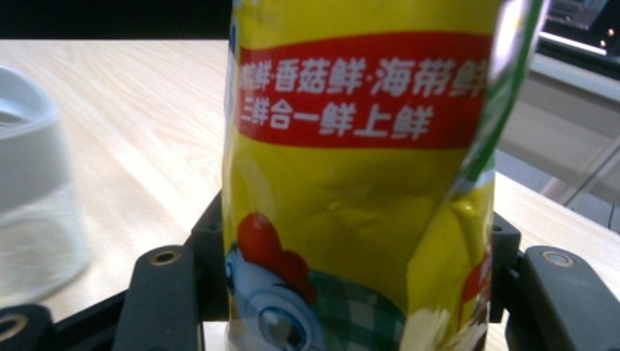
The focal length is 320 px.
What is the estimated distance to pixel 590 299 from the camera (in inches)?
2.20

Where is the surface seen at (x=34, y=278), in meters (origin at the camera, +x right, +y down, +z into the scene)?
(-0.142, 0.053, 0.163)

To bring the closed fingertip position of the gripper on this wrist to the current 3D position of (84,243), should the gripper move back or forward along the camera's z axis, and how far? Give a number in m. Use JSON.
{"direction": "forward", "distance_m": 0.082}

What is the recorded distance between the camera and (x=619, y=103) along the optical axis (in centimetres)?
90.7

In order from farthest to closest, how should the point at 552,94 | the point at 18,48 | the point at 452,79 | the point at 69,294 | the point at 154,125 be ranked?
the point at 552,94 → the point at 18,48 → the point at 154,125 → the point at 69,294 → the point at 452,79

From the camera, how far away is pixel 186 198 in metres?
0.27

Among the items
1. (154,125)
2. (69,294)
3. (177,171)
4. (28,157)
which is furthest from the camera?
(154,125)

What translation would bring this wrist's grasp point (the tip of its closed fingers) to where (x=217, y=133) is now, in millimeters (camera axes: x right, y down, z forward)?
(-113, -54, 248)

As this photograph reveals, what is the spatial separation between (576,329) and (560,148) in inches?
49.31

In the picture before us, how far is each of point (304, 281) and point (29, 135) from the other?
135 millimetres

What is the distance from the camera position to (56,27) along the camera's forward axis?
496 millimetres

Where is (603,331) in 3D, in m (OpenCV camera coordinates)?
(0.045, 0.024, 0.049)

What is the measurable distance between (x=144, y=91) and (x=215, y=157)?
16.0 centimetres

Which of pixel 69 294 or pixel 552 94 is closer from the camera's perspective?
pixel 69 294

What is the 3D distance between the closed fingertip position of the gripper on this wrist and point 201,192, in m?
0.19

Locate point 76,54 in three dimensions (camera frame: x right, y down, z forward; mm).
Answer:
(-321, -166, 435)

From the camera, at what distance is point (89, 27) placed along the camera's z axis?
538mm

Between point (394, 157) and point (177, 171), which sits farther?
point (177, 171)

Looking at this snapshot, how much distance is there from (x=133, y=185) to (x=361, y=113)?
0.27 m

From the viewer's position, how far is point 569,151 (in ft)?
3.33

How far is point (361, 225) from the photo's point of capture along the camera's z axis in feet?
0.16

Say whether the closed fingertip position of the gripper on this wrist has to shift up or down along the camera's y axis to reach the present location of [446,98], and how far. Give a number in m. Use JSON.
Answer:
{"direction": "up", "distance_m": 0.017}

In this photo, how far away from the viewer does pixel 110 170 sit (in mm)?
270

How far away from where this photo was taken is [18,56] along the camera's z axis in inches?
15.36

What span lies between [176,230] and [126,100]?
0.22 meters

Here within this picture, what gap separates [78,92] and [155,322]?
403 millimetres

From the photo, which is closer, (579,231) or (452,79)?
(452,79)
